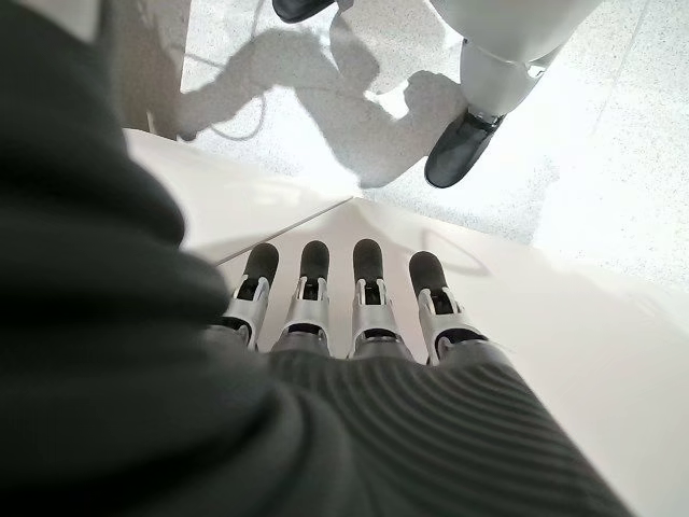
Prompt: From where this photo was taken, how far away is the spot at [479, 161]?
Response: 19.2in

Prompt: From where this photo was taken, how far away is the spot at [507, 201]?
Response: 19.4in

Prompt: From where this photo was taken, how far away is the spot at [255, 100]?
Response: 20.8in

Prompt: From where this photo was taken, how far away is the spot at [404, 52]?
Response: 18.0in

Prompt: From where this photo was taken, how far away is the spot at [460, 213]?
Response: 20.2in

